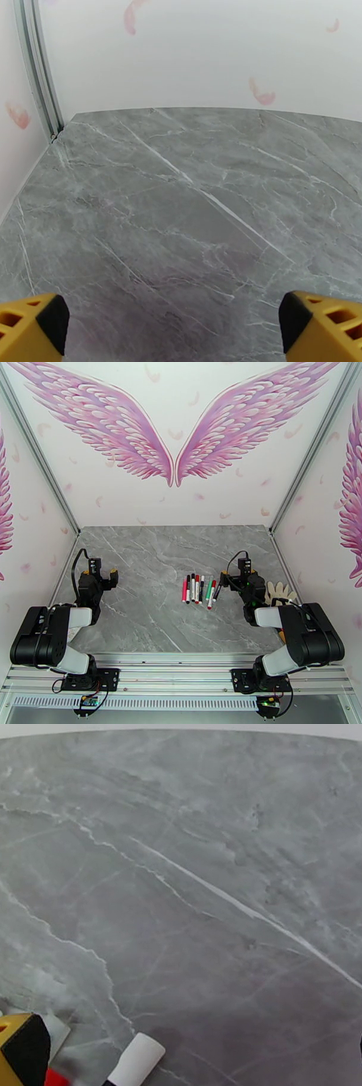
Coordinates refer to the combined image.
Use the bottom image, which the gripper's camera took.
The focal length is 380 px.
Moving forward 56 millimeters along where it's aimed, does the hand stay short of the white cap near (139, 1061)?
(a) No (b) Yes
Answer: a
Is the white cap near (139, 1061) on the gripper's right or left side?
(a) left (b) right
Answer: a
